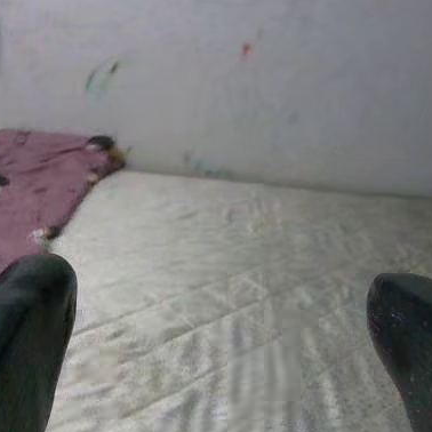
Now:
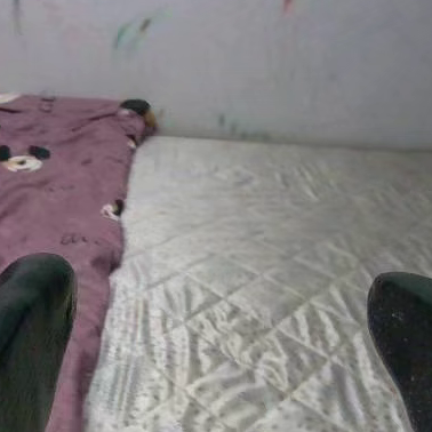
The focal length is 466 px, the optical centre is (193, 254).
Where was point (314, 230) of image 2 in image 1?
[237, 263]
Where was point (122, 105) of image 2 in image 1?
[90, 141]
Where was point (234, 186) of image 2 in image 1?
[178, 220]
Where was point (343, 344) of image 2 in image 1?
[213, 371]
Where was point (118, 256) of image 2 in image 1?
hidden
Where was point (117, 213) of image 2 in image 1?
[48, 237]
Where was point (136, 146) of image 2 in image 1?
[98, 179]
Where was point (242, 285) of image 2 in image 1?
[139, 309]
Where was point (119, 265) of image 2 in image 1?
hidden
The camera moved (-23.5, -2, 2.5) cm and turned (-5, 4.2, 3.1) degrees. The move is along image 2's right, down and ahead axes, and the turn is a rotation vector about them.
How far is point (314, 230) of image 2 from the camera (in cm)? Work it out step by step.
Match in image 1: (237, 263)
Lens distortion: small
Without the rotation = (237, 263) rotated by (5, -4.2, -3.1) degrees = (202, 221)
Shift in x = 202 − 314 = -112 px
Pixels from centre = 202 − 193 = 9 px
Depth = (focal length × move right − pixels from centre × move ahead) / shift = (466 × (-23.5) − 9 × 2.5) / (-112) = (-10951 − 22.5) / (-112) = -10973.5 / (-112) = 98.0 cm
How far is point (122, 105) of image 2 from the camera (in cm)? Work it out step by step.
Match in image 1: (90, 141)
Lens distortion: small
Without the rotation = (90, 141) rotated by (5, -4.2, -3.1) degrees = (43, 101)
Shift in x = 43 − 122 = -79 px
Pixels from centre = 43 − 193 = -150 px
Depth = (focal length × move right − pixels from centre × move ahead) / shift = (466 × (-23.5) − (-150) × 2.5) / (-79) = (-10951 − (-375)) / (-79) = -10576 / (-79) = 133.9 cm
